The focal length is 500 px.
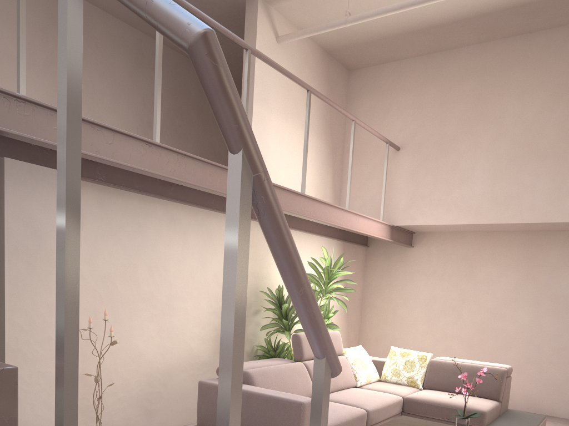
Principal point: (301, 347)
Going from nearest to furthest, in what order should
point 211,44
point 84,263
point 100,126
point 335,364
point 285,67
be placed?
1. point 211,44
2. point 335,364
3. point 100,126
4. point 84,263
5. point 285,67

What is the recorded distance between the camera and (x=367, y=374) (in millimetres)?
5284

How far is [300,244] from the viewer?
6.02m

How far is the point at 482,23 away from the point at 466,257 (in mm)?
2608

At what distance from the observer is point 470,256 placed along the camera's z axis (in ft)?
21.6

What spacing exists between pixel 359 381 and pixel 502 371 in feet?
4.64

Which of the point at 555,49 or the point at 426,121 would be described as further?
the point at 426,121

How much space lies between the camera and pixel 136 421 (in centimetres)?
430

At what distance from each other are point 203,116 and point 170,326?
3859mm

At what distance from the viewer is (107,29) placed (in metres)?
5.60

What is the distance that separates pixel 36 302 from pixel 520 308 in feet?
17.7

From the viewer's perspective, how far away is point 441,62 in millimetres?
5988

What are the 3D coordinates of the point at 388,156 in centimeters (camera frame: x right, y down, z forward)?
(105, -232, 610)

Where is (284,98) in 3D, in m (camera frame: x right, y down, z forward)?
(-0.19, -2.77, 5.60)

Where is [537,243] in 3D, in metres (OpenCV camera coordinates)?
(2.88, -1.27, 6.14)

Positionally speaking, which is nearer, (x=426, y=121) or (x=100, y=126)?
(x=100, y=126)

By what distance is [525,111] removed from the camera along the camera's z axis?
18.1ft

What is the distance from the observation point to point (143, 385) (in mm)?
4312

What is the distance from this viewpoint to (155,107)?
3265mm

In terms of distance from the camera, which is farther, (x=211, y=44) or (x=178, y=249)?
(x=178, y=249)

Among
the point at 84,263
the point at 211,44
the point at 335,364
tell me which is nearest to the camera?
the point at 211,44

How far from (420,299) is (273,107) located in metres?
3.16

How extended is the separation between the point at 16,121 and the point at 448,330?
18.2ft
